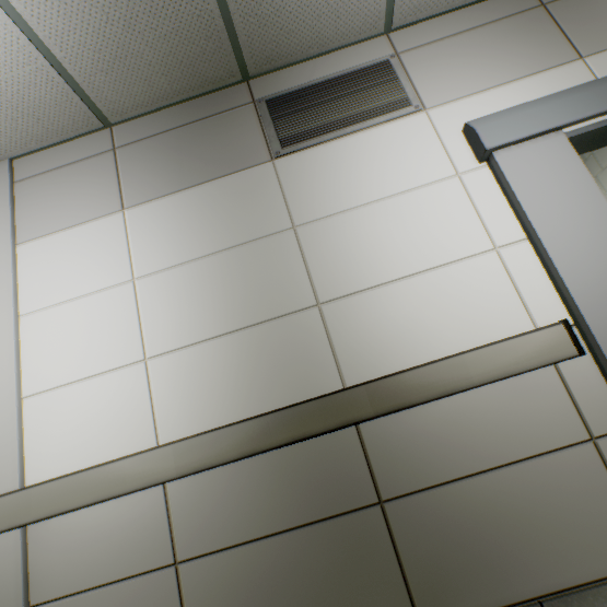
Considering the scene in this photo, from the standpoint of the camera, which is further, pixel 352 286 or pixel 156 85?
pixel 156 85

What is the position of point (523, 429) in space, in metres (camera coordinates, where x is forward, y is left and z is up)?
(1.60, -1.03, -0.59)

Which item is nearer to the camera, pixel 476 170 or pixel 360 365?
pixel 360 365

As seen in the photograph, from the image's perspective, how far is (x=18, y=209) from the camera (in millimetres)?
2380

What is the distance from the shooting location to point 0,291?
2168 mm

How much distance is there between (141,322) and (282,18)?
1.98 metres

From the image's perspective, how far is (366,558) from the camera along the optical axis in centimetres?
154

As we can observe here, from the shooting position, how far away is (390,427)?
1682 millimetres

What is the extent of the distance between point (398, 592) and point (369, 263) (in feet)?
5.06

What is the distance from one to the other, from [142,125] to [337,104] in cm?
134

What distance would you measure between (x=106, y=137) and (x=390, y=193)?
1982 millimetres

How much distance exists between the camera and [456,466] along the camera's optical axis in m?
1.60

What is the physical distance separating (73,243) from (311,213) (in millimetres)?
1511

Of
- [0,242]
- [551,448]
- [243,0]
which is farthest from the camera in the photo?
[0,242]

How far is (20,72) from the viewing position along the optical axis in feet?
6.62

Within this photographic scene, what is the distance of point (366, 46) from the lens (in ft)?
7.86

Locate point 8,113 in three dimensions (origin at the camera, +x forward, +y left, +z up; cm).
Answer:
(220, 181, 117)

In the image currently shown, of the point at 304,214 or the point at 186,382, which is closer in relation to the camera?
the point at 186,382

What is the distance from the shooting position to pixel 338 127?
222cm

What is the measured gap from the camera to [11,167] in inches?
97.1

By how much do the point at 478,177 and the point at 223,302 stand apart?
63.9 inches

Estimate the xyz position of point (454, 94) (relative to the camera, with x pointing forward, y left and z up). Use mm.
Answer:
(2188, -945, 1303)

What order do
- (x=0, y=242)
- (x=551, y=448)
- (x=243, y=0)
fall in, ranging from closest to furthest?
1. (x=551, y=448)
2. (x=243, y=0)
3. (x=0, y=242)
